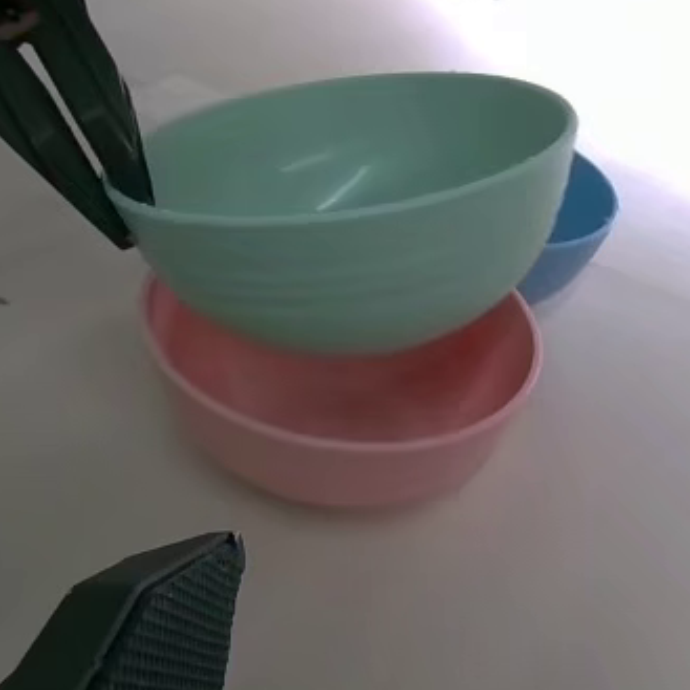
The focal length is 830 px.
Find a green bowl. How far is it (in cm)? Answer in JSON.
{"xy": [261, 246], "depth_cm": 20.4}
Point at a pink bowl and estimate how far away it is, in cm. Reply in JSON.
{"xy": [386, 447], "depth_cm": 24.7}
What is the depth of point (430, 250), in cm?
21.3
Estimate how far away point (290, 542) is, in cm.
26.1
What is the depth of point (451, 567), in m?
0.269
